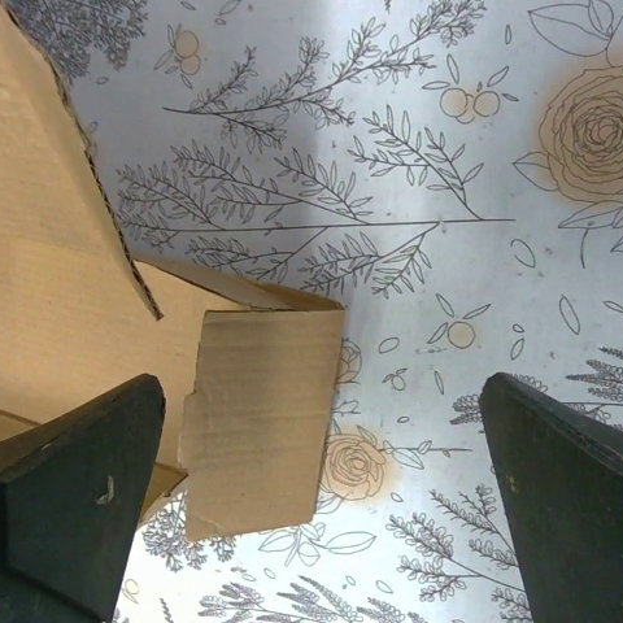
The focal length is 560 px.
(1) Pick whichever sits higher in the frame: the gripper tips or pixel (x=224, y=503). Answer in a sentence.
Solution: The gripper tips are higher in the frame.
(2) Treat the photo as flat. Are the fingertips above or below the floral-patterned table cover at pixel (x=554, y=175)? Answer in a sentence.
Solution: In the photo, the fingertips are below the floral-patterned table cover at pixel (x=554, y=175).
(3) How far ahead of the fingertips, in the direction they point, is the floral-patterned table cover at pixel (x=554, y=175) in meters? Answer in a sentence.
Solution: Depth-wise, along the approach, the floral-patterned table cover lies in front of the fingers by 0.066 metres.
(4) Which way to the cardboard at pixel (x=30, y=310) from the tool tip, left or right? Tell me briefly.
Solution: Measured against the claw, the cardboard lies left.
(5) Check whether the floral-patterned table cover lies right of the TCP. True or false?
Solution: True.
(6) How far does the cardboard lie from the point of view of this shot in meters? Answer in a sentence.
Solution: Relative to the camera, the cardboard sits at a depth of 0.239 metres.
